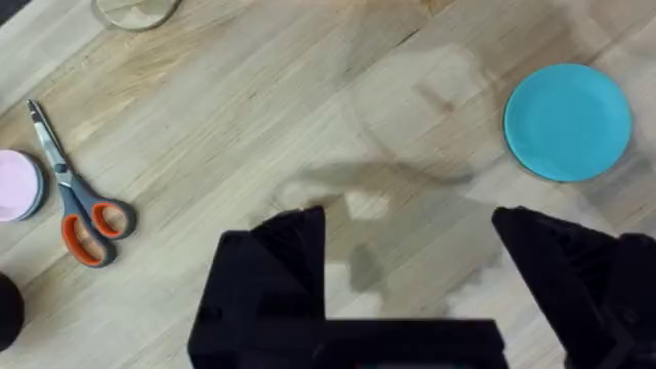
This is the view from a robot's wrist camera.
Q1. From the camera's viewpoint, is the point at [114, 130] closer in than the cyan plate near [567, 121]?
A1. No.

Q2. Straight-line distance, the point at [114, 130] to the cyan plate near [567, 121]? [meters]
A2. Just about 0.477 meters.

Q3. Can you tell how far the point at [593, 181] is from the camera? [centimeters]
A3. Estimated at 36.2 centimeters.

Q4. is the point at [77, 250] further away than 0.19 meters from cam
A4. Yes.

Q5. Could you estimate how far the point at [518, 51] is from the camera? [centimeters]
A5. That's 37.7 centimeters.

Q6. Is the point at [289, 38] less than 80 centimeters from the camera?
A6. Yes.

